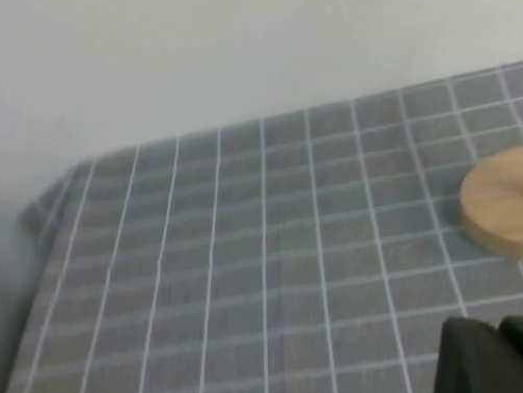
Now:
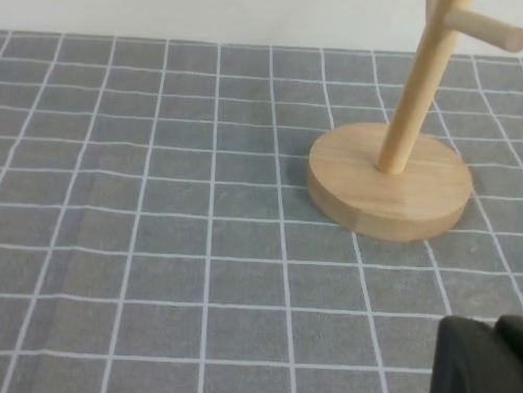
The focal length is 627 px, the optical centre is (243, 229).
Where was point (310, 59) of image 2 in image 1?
[439, 92]
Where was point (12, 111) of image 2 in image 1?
[200, 216]
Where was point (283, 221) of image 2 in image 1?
[451, 266]
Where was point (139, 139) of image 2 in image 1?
[306, 215]
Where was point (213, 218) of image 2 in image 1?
[387, 277]
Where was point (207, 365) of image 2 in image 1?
out of view
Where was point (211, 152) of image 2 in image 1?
[369, 211]
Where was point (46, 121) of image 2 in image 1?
[228, 218]
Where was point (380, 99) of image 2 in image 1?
[516, 115]
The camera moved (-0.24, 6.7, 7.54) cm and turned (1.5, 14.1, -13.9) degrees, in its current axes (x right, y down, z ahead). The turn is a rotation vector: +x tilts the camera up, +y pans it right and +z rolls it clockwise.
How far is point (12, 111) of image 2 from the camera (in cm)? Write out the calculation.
Match in image 1: (200, 216)
Lens distortion: small
Corrected for the turn = (200, 216) rotated by (-1.5, -14.1, 13.9) degrees = (43, 202)
Shift in y = 202 - 111 = 91 px
Pixels from centre = 202 - 229 = -27 px
Depth = (focal length * move down - pixels from centre * move ahead) / shift = (627 * 6.7 - (-27) * 7.54) / 91 = (4200.9 - (-203.58)) / 91 = 4404.48 / 91 = 48.4 cm
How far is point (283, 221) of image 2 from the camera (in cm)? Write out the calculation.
Match in image 1: (451, 266)
Lens distortion: small
Corrected for the turn = (451, 266) rotated by (-1.5, -14.1, 13.9) degrees = (275, 309)
Shift in y = 309 - 221 = 88 px
Pixels from centre = 309 - 229 = 80 px
Depth = (focal length * move down - pixels from centre * move ahead) / shift = (627 * 6.7 - 80 * 7.54) / 88 = (4200.9 - 603.2) / 88 = 3597.7 / 88 = 40.9 cm
